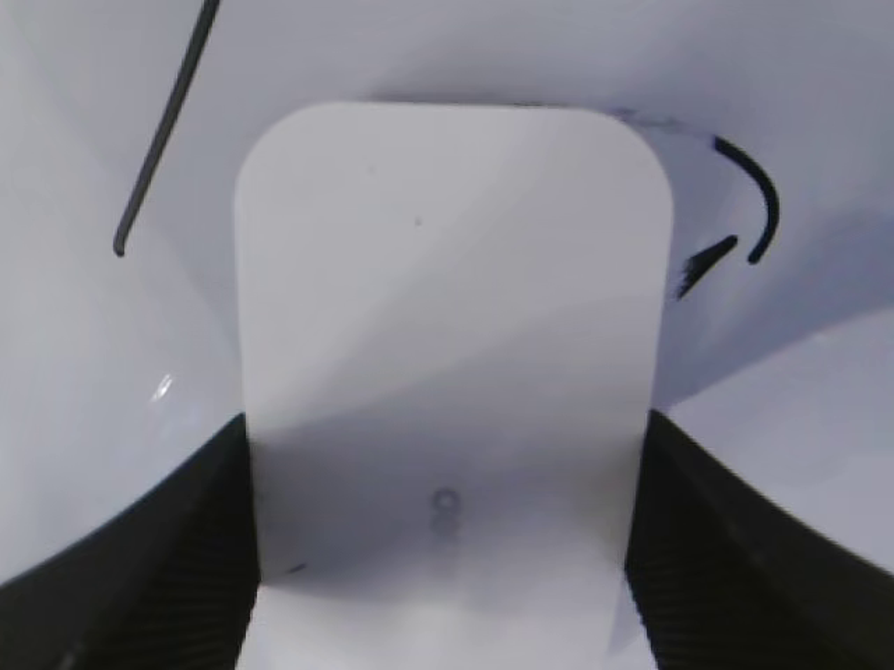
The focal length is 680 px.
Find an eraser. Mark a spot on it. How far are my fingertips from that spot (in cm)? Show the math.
Where the fingertips would meet: pixel (443, 453), depth ≈ 12.1 cm
Eraser: pixel (447, 281), depth ≈ 10.0 cm
Forward = object depth − fingertip depth = 10.0 − 12.1 = -2.1 cm
Right of the fingertips ≈ 0.1 cm
Down from the fingertips ≈ -3.0 cm
Distance = √(forward² + right² + down²) = √((-2.1)² + 0.1² + (-3.0)²) = 3.7 cm
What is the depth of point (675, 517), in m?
0.09
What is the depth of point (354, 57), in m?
0.13
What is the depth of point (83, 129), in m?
0.14
